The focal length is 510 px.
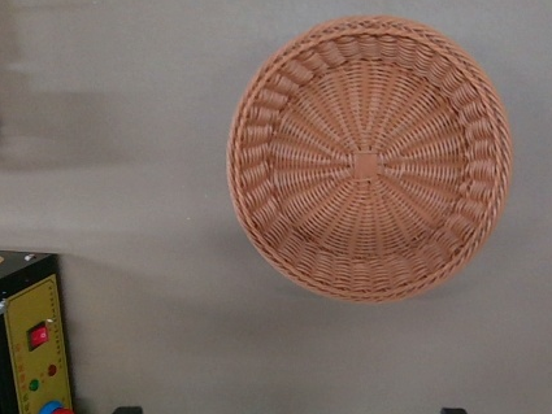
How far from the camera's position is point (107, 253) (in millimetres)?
652

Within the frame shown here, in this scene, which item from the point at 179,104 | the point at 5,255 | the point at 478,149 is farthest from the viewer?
the point at 5,255

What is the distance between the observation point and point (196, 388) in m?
0.67

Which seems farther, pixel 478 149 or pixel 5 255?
pixel 5 255

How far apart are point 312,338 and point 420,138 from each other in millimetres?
277

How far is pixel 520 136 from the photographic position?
1.768 ft

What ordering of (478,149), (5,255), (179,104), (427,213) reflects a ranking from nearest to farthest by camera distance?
(478,149) → (427,213) → (179,104) → (5,255)

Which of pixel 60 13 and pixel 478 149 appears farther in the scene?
pixel 60 13

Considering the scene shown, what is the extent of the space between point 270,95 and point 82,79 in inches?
8.97

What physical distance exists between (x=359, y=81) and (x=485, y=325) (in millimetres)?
325

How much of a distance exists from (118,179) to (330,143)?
0.26 m

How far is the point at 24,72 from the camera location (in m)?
0.63

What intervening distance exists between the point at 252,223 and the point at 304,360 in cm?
20.1

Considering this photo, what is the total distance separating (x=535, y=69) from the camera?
1.724 feet

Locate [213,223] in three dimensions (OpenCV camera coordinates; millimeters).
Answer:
(-74, 21, 620)

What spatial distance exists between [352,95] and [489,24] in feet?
0.53

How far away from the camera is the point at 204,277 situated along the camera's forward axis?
2.081 ft

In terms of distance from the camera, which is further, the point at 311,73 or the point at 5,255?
the point at 5,255

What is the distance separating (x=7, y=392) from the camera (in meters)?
0.57

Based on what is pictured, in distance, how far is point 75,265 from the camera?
662mm

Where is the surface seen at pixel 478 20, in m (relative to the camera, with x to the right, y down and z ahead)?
(0.214, -0.197, 0.529)

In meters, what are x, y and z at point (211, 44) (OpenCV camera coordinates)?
(-0.069, -0.177, 0.584)

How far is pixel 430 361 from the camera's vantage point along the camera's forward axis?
60.2 cm
